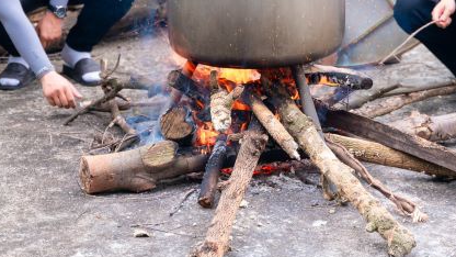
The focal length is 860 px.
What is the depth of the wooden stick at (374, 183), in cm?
311.9
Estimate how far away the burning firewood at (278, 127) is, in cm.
327.9
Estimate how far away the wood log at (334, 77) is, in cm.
378.5
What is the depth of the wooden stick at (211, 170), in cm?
322.9
